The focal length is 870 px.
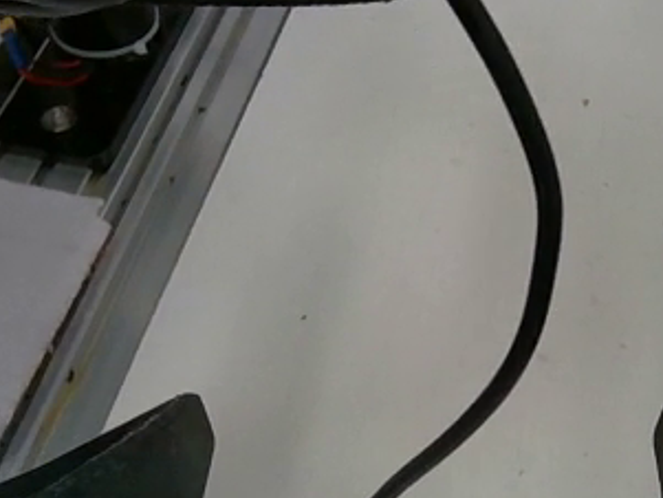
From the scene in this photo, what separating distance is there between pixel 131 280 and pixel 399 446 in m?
0.17

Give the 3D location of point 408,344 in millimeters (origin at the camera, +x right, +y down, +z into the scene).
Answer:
(41, 50, 449)

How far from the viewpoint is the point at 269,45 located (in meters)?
0.61

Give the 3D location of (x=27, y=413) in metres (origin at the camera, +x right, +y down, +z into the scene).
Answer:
(-0.146, 0.081, 0.440)

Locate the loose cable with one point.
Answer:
(549, 228)

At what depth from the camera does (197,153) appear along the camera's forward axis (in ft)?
1.80

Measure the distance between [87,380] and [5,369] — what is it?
3.8 centimetres

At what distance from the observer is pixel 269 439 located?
420mm

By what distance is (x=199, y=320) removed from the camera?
0.46m

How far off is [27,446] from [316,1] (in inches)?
11.63

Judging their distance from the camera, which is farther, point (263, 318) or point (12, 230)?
point (12, 230)

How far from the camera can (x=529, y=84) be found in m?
0.57

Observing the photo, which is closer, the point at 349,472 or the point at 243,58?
the point at 349,472

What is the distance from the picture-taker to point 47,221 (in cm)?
50.6

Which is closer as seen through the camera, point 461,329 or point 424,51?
point 461,329

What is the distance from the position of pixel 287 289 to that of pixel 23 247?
0.14 metres

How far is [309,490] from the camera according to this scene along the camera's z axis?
40.2cm

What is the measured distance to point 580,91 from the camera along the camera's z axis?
564 millimetres
